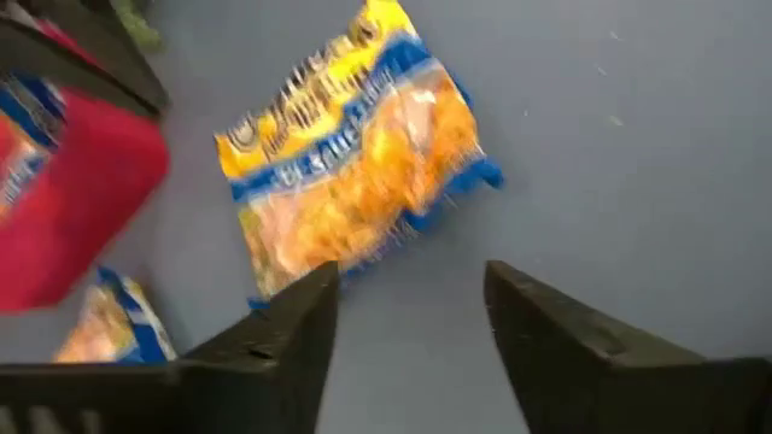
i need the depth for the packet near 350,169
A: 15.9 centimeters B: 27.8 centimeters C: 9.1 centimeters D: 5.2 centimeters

A

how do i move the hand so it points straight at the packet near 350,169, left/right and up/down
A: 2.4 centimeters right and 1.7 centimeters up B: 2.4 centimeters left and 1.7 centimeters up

B

